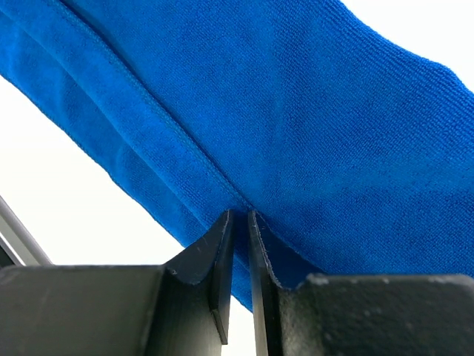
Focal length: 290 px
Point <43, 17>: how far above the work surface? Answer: 0.8 inches.
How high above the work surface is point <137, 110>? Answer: 0.6 inches.
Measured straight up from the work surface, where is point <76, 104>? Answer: 0.7 inches.
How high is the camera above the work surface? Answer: 5.4 inches.
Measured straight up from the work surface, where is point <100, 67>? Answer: 0.7 inches.
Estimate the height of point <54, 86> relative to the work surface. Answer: 0.8 inches.
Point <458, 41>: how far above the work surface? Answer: 0.0 inches.
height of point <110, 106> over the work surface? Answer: 0.7 inches.
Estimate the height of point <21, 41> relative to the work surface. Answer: 0.8 inches.
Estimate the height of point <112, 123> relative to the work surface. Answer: 0.7 inches.
